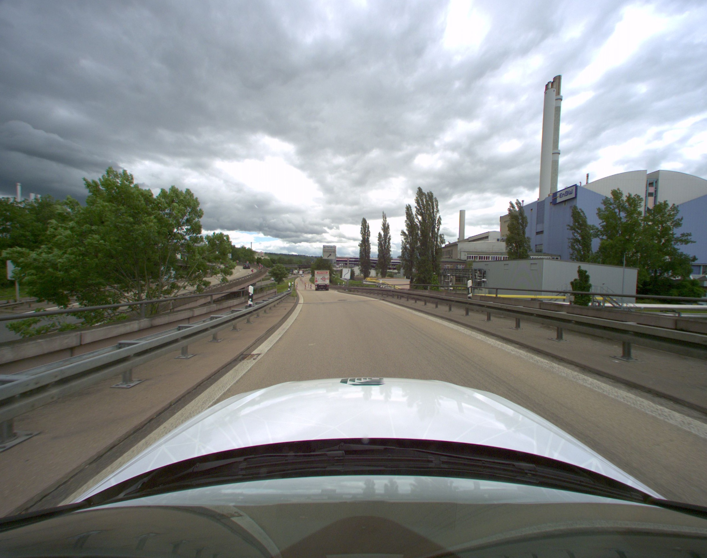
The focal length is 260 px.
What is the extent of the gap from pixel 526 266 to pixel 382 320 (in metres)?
55.5

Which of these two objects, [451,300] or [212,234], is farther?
[212,234]

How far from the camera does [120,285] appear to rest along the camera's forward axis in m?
11.9

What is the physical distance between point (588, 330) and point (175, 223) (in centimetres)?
1315

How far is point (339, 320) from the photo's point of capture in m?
9.73

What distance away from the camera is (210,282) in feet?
44.7

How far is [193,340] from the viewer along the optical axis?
4706mm

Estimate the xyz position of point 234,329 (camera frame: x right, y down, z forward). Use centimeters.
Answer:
(-359, 150, 766)

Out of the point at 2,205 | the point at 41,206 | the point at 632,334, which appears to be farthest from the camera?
the point at 41,206

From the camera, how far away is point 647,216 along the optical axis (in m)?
54.2

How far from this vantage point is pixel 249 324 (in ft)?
28.2

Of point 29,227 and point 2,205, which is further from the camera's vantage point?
point 29,227

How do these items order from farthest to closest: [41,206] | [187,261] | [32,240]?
[41,206]
[32,240]
[187,261]

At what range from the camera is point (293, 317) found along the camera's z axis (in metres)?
11.0

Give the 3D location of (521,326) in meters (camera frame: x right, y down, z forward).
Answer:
(4.43, 1.32, 7.17)

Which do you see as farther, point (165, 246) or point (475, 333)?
point (165, 246)

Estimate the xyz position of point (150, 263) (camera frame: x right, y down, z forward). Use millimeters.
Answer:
(-9696, -621, 12320)

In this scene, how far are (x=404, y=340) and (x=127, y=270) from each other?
1323 centimetres

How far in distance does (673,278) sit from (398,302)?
86.6 m

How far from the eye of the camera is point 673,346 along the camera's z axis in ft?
11.5

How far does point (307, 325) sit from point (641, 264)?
7613cm

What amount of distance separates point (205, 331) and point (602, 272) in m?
63.2

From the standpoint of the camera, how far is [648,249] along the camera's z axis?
55024mm
